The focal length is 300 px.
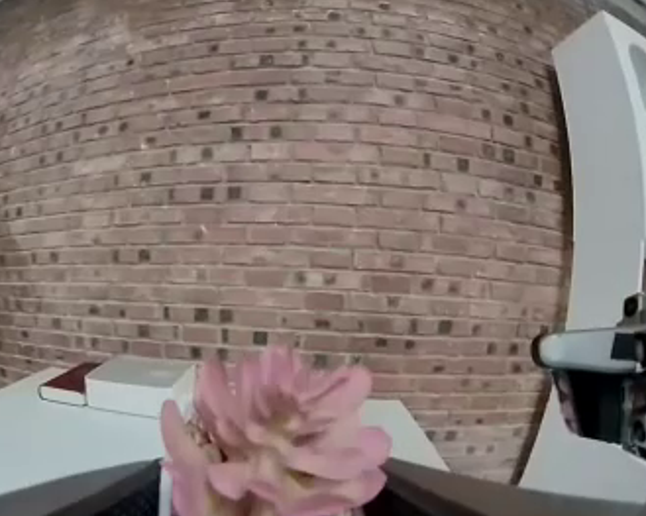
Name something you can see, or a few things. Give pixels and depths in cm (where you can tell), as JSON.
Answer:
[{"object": "table", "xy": [2, 442], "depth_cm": 31.9}, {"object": "flower", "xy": [271, 454]}]

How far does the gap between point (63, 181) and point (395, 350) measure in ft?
3.914

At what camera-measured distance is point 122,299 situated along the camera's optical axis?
76.6 cm

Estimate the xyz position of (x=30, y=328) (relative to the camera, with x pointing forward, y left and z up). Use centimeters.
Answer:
(72.1, 103.7, -21.0)

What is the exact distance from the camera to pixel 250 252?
810mm

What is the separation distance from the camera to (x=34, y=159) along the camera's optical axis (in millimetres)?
749

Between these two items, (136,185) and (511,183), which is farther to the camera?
(511,183)

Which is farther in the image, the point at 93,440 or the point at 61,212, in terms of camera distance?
the point at 61,212

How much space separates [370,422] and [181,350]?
57.6 centimetres

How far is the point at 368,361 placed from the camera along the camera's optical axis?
0.828 metres

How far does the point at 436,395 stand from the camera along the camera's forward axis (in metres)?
0.845

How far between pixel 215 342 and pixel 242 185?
1.509ft

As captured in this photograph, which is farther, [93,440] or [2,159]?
[2,159]

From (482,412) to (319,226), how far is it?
0.792 metres

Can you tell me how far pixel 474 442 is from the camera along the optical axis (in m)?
0.852

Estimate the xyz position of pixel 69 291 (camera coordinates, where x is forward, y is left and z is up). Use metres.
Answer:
(0.747, 0.819, -0.077)

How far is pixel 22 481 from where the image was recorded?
252 millimetres

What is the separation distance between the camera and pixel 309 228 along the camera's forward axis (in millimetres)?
828
